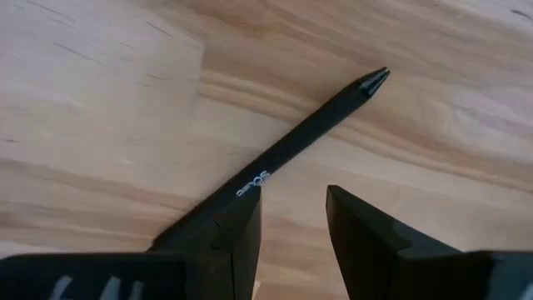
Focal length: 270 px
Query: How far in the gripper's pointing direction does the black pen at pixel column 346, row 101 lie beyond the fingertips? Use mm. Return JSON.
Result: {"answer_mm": 19}
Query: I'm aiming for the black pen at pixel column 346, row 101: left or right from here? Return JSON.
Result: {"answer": "right"}
